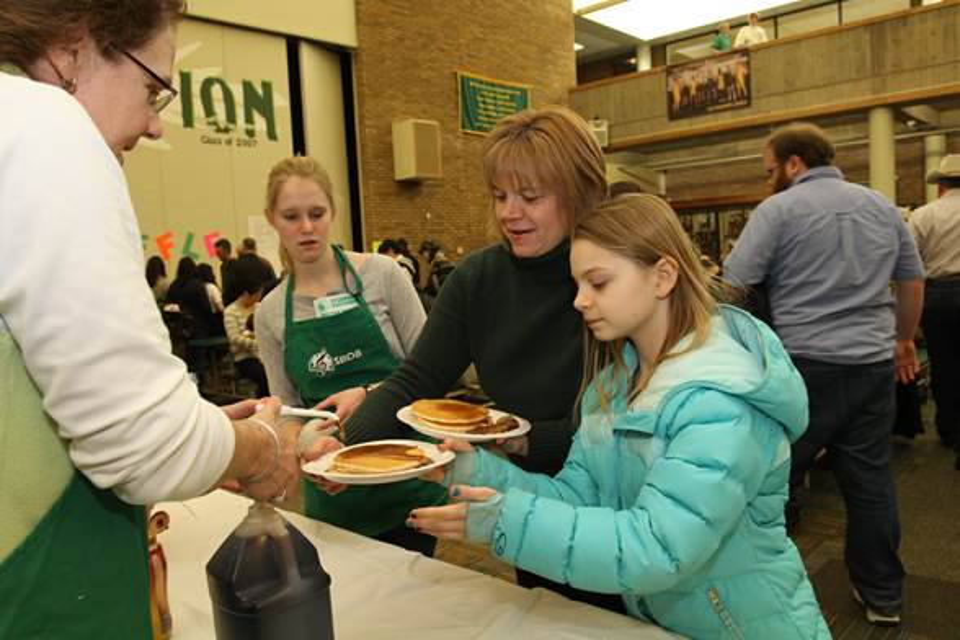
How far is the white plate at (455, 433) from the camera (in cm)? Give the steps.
Endpoints: (399, 420), (531, 426)
True size ≈ 28.3 cm
Size in pixels = √((531 − 399)² + (426 − 420)²) = 132 px
Focal length ≈ 760 px
Distance from the camera = focal length × true size ÷ size in pixels = 760 × 28.3 ÷ 132 = 162.9 cm
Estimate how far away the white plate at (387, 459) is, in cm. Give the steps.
Endpoints: (303, 470), (455, 454)
True size ≈ 27.9 cm
Size in pixels = √((455 − 303)² + (470 − 454)²) = 153 px
Distance from the camera = focal length × true size ÷ size in pixels = 760 × 27.9 ÷ 153 = 138.6 cm
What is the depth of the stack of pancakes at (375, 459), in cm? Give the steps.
Endpoints: (330, 465), (433, 461)
True size ≈ 19.9 cm
Size in pixels = √((433 − 330)² + (465 − 461)²) = 103 px
Distance from the camera = focal length × true size ÷ size in pixels = 760 × 19.9 ÷ 103 = 146.8 cm
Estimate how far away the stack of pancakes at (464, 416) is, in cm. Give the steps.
Endpoints: (410, 406), (519, 424)
True size ≈ 25.1 cm
Size in pixels = √((519 − 410)² + (424 − 406)²) = 110 px
Distance from the camera = focal length × true size ÷ size in pixels = 760 × 25.1 ÷ 110 = 173.4 cm
